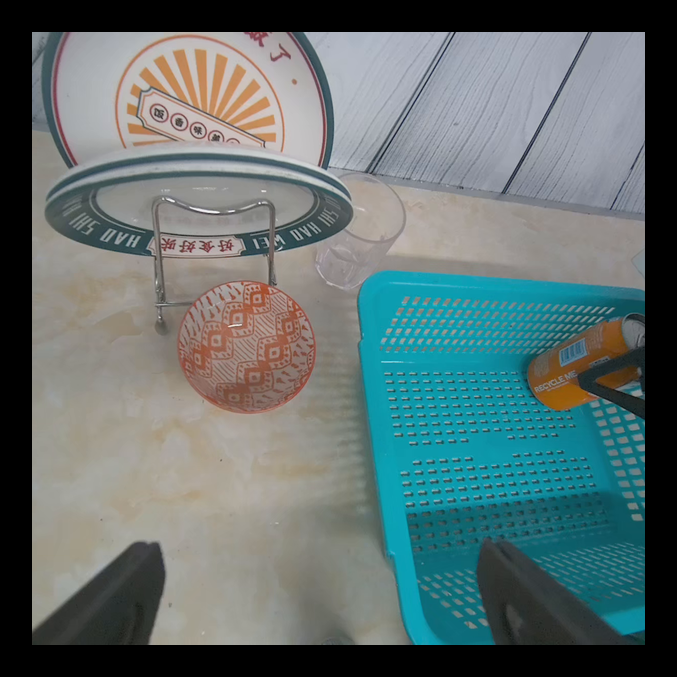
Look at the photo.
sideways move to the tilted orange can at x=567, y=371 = 27 centimetres to the right
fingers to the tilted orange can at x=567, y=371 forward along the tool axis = 25 centimetres
